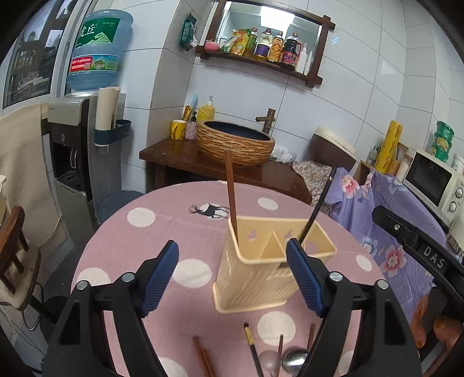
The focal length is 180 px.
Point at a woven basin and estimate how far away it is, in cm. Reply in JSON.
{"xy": [235, 145], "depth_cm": 68.2}
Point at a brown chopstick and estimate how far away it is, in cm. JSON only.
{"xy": [230, 191], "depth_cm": 19.7}
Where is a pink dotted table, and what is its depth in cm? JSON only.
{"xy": [191, 273], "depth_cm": 29.6}
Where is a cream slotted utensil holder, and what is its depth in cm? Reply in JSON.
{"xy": [261, 278], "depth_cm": 19.0}
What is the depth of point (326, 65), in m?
0.771
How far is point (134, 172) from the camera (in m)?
0.831
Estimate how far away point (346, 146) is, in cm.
82.6
